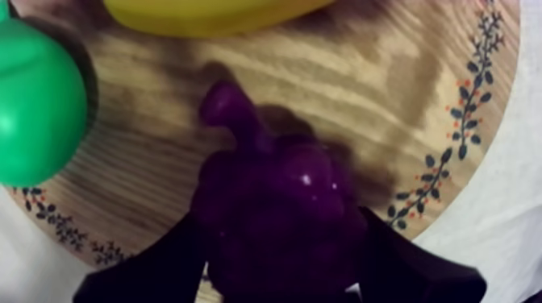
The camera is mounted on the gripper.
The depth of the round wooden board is 140 mm.
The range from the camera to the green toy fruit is 90 mm.
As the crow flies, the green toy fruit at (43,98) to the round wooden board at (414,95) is 161 mm.
